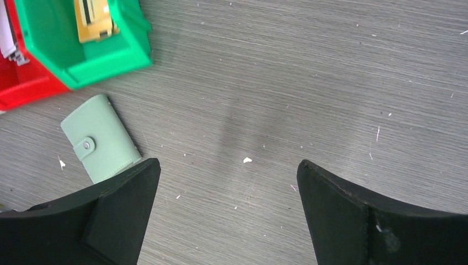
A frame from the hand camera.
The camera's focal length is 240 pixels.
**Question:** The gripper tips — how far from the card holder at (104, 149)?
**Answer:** About 0.233 m.

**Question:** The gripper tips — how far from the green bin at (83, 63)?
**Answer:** About 0.244 m.

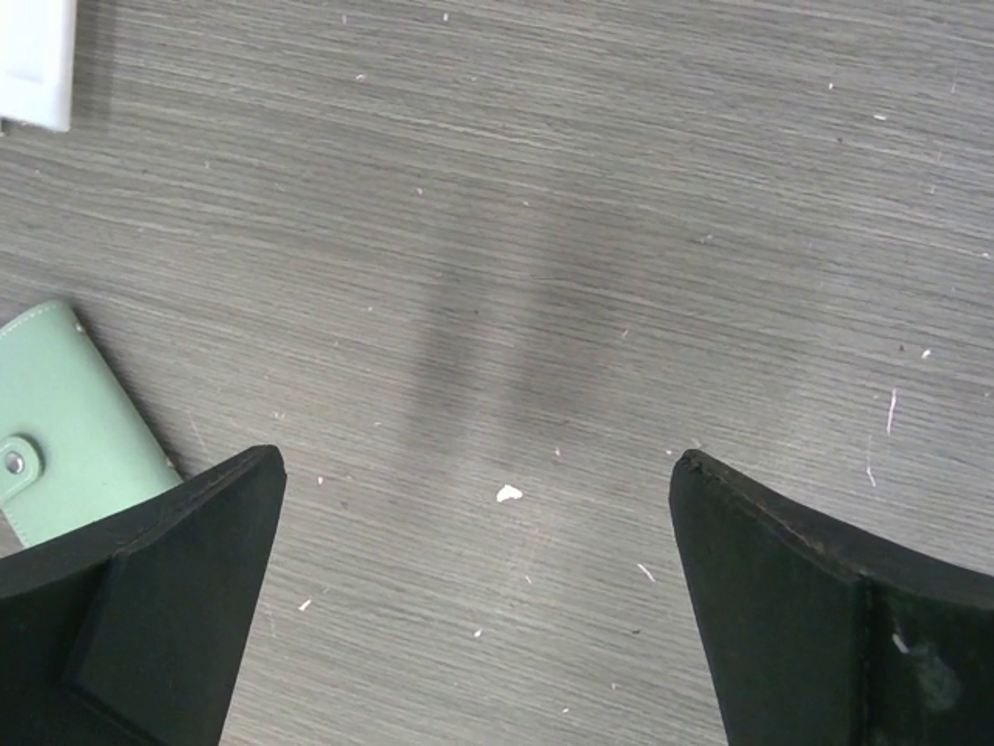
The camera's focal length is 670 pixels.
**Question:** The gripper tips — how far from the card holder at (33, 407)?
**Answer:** About 0.238 m.

